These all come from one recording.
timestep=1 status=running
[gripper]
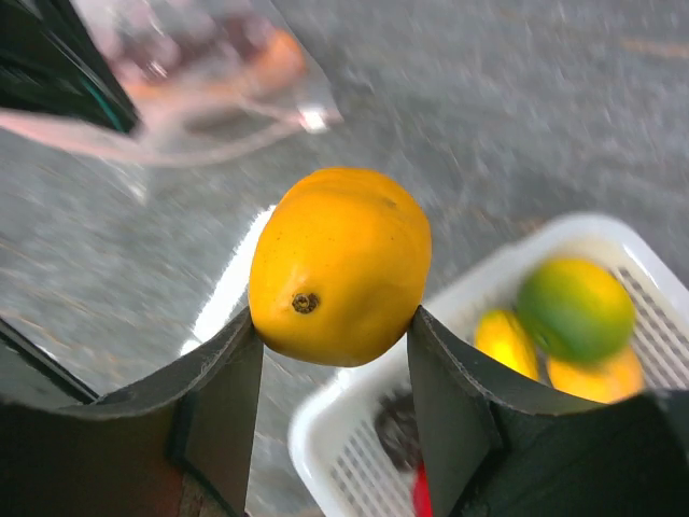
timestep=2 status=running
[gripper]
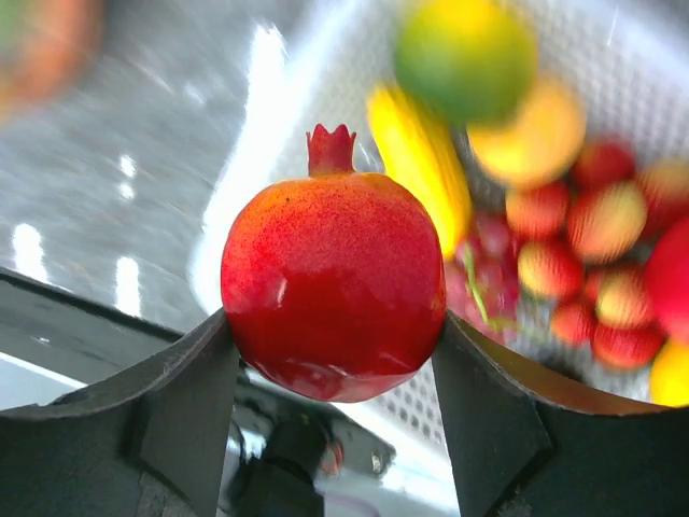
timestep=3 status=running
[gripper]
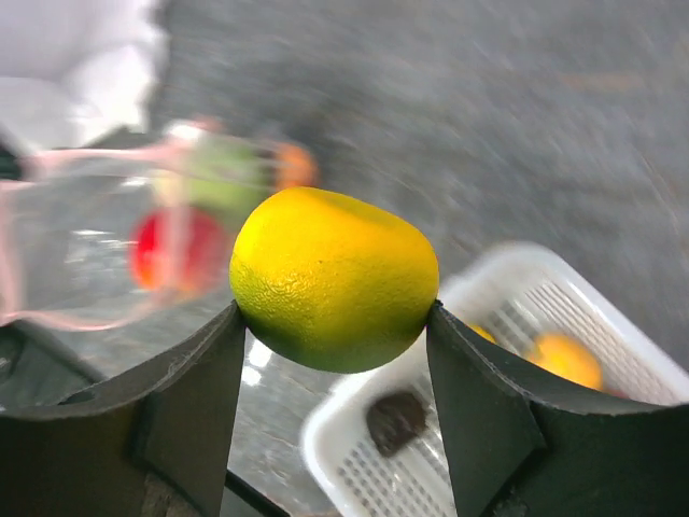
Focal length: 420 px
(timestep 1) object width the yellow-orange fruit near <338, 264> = 0.054 meters
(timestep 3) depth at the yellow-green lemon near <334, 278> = 0.123 meters
